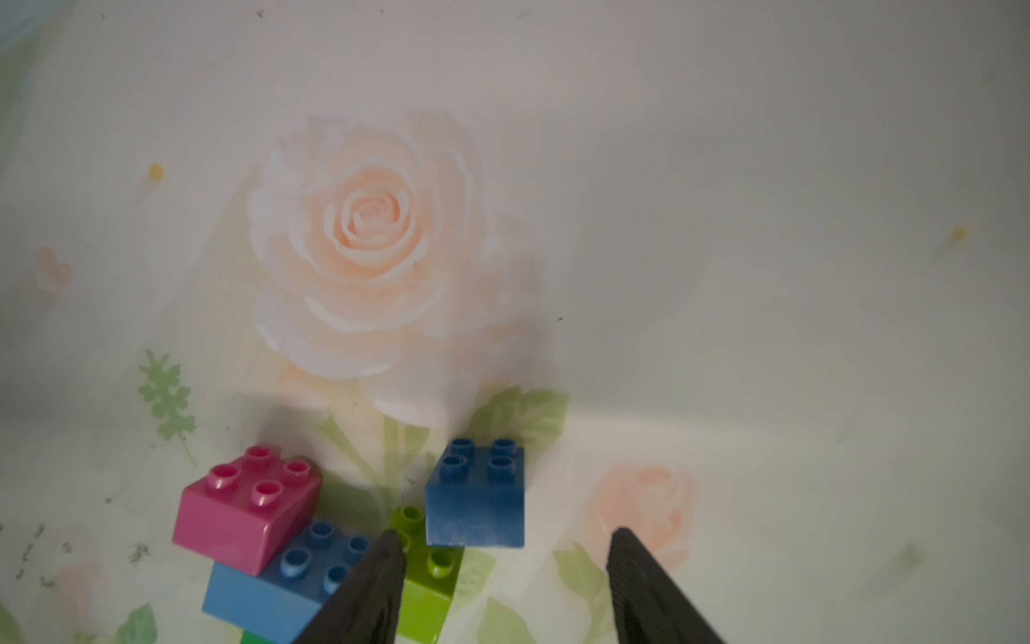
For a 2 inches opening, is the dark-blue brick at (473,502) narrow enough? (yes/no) yes
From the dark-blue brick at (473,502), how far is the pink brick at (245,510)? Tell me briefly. distance from the dark-blue brick at (473,502) to the pink brick at (245,510) is roughly 3 inches
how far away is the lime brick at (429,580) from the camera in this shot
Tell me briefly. The lime brick at (429,580) sits 5 inches from the camera.
